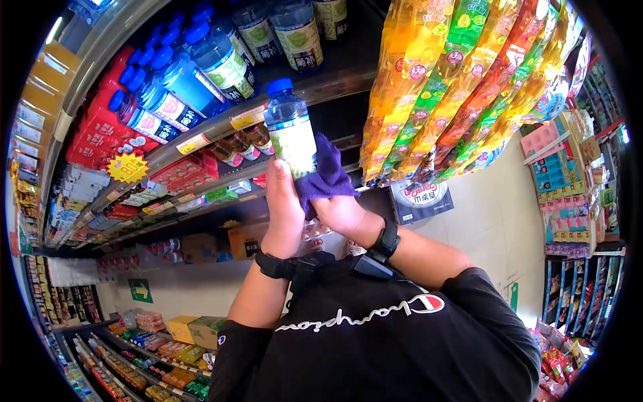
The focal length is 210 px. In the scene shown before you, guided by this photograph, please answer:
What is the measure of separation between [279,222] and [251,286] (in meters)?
0.122

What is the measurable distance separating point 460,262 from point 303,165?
11.79 inches

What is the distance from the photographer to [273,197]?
0.301 meters

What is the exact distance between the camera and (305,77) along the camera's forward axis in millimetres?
340

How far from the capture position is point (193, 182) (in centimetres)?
61.9

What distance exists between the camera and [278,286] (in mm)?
313

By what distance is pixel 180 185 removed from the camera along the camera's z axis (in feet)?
1.998

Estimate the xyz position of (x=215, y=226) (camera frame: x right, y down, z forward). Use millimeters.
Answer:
(-721, 234, 1264)

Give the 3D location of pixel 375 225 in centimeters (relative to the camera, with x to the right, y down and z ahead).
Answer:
(8.5, 5.2, 30.9)

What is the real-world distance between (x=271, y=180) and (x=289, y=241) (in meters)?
0.097

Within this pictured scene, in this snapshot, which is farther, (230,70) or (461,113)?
(461,113)

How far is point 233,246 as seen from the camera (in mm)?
1116

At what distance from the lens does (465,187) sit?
1.015 m

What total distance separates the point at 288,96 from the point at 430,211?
1.090 meters

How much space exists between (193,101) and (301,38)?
0.754ft

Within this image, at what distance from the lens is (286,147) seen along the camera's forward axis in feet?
0.931

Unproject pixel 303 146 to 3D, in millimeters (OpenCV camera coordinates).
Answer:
(-25, -67, 296)

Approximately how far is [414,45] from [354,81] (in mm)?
246

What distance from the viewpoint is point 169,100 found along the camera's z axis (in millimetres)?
255
